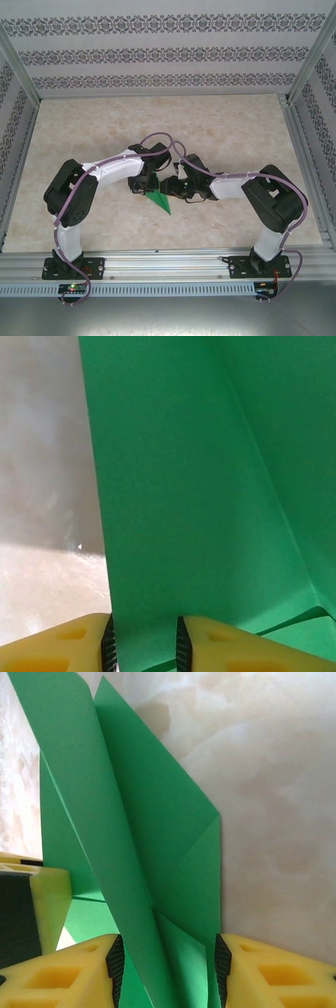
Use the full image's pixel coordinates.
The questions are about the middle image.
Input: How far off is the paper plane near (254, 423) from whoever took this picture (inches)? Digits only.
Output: 3.5
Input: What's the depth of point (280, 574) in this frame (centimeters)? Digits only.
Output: 10.3
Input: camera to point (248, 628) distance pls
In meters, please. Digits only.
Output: 0.105
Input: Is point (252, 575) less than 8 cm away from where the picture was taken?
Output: no
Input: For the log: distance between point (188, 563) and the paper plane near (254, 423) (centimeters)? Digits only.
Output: 3.6
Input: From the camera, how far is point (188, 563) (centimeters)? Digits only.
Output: 9.7
